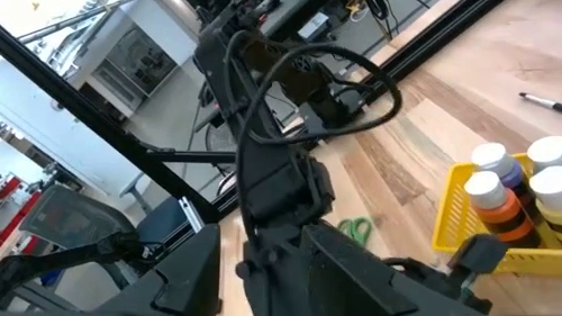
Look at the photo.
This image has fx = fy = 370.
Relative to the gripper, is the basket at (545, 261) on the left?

no

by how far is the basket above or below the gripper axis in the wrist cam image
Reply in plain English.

11.3 cm down.

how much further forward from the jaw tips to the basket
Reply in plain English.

Close to 15.7 cm.

